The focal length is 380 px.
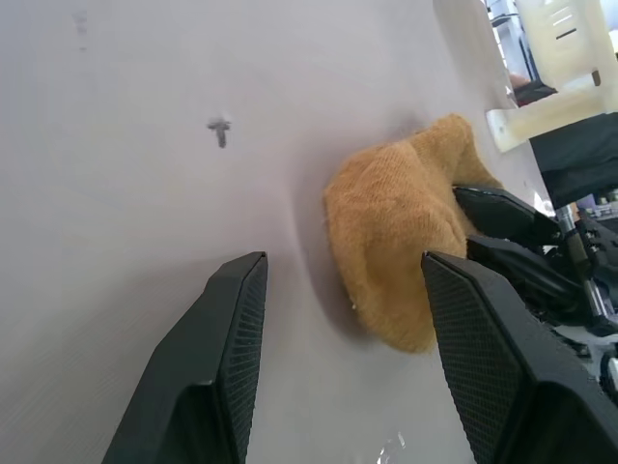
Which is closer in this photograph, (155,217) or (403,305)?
(155,217)

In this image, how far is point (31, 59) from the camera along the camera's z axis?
7.3cm

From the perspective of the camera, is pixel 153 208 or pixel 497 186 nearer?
pixel 153 208

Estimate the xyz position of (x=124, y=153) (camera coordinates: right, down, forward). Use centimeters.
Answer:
(-4.0, -1.8, 8.3)

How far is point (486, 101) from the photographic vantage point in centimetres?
36.6

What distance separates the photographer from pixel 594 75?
0.991 ft

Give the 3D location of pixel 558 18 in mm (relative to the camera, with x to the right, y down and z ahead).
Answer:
(193, -165, 290)

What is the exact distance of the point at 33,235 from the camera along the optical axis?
6.6cm

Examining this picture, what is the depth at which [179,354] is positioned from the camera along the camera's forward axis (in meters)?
0.068

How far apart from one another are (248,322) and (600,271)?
19.1 cm

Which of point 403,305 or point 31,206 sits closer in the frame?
point 31,206

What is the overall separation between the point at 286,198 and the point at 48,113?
6.3 centimetres

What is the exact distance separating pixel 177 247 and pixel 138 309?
16 millimetres

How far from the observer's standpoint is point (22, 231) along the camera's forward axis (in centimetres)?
6.5

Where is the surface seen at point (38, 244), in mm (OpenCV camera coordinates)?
(-47, 2, 66)

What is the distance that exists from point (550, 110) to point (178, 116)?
389 mm

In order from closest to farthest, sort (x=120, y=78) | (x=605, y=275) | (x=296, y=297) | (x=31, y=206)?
1. (x=31, y=206)
2. (x=120, y=78)
3. (x=296, y=297)
4. (x=605, y=275)

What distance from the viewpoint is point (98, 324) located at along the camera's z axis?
0.228 feet

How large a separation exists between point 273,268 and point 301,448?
4.6cm

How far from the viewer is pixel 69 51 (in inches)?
3.14

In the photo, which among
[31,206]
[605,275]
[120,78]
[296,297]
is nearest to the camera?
[31,206]

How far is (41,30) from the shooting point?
76mm
